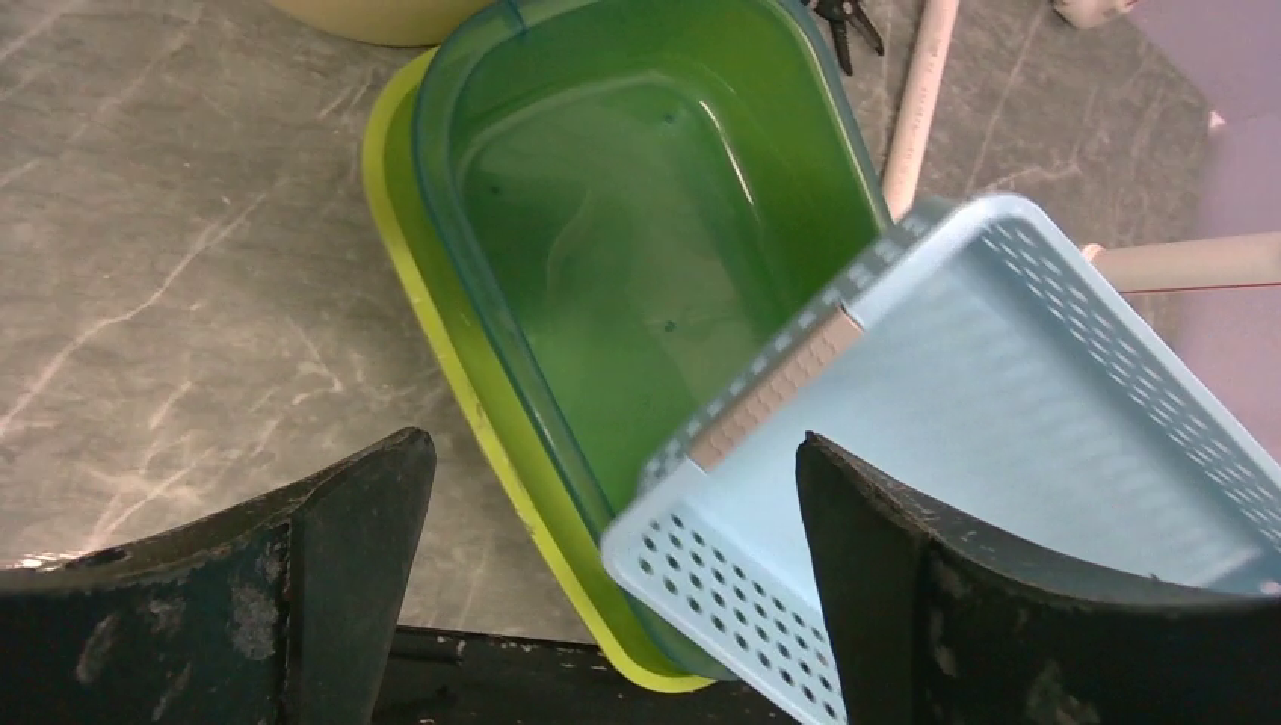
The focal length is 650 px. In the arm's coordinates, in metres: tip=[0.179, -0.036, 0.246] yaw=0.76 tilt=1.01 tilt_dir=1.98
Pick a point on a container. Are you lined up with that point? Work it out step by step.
Container: pixel (438, 298)
Where the gripper would land, going straight down: (419, 407)
Error right in the picture ≈ -0.008 m, ignoring height (the point only appears right of the landing spot because of the viewpoint)
Error up in the picture ≈ 0.051 m
Picture right, in the arm's axes = (cos(yaw), sin(yaw)) = (cos(0.76), sin(0.76)) = (0.725, 0.689)
Picture up, in the arm's axes = (-sin(yaw), cos(yaw)) = (-0.689, 0.725)
Move = error right * picture right + error up * picture up = -0.008 * (0.725, 0.689) + 0.051 * (-0.689, 0.725) = (-0.041, 0.031) m
Target = tip + move = (0.179, -0.036) + (-0.041, 0.031) = (0.138, -0.005) m
Length of the move = sqrt((-0.041)^2 + 0.031^2) = 0.051 m
Lined up (within 0.02 m)? 0.051 >= 0.02, so no
